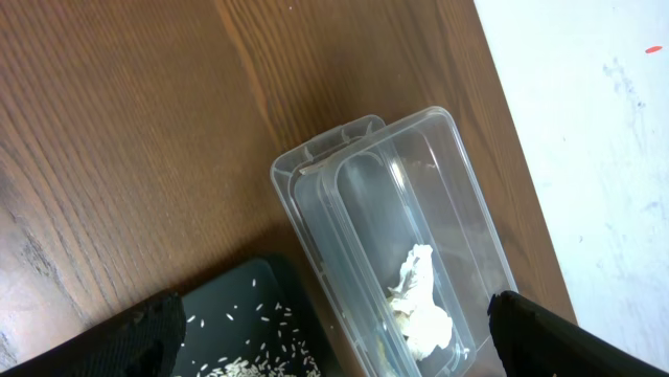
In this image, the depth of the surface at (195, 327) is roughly 0.274 meters.
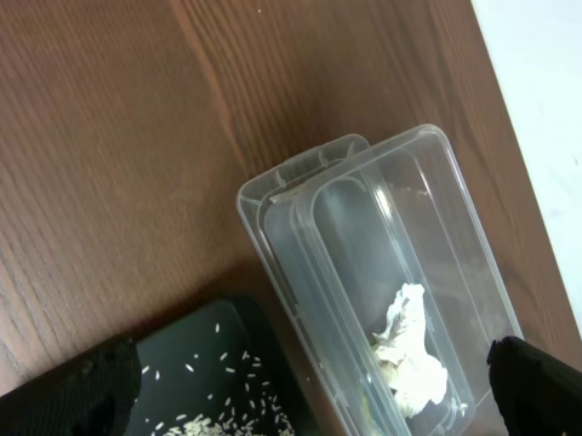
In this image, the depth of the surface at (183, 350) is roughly 0.291 meters.
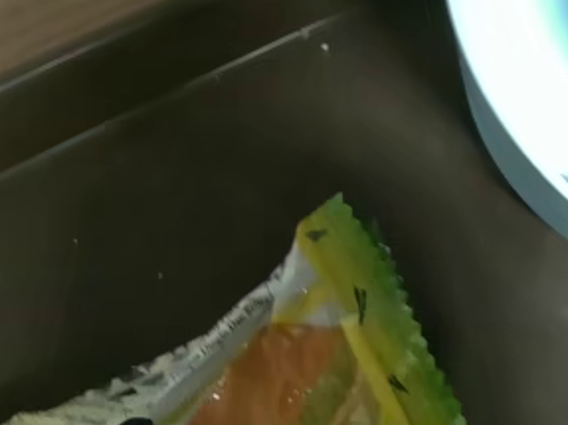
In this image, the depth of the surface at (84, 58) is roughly 0.146 meters.
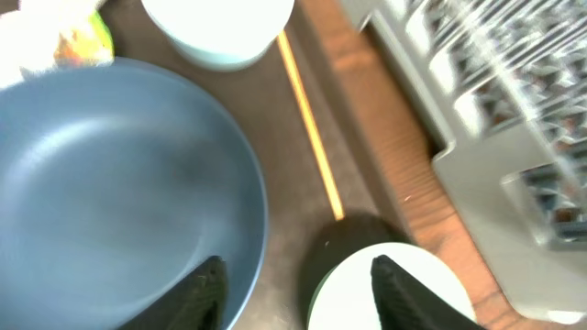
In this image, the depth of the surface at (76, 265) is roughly 0.202 meters.
